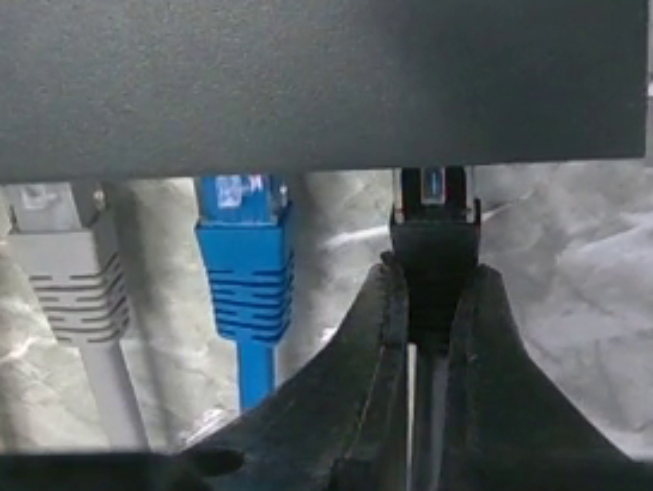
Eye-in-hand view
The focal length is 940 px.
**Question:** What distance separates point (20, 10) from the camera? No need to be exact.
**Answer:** Roughly 12 centimeters.

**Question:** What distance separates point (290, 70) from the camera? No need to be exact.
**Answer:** Roughly 12 centimeters.

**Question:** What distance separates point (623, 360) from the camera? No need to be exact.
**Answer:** Roughly 16 centimeters.

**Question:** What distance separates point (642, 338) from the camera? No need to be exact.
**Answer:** Roughly 16 centimeters.

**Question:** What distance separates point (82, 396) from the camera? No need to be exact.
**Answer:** Roughly 18 centimeters.

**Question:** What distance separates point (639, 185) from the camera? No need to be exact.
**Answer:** Roughly 15 centimeters.

